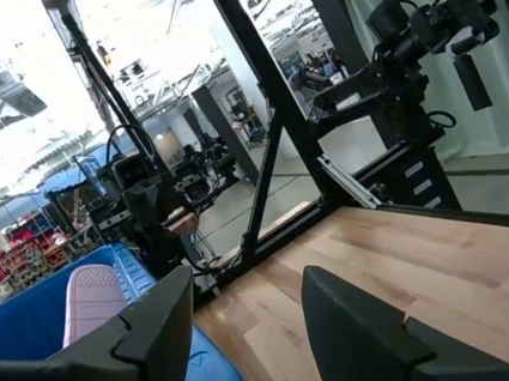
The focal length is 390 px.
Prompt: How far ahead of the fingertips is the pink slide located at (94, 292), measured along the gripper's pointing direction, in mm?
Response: 246 mm

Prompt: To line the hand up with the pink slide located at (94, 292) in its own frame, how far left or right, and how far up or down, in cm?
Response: 14.0 cm to the left and 14.8 cm down

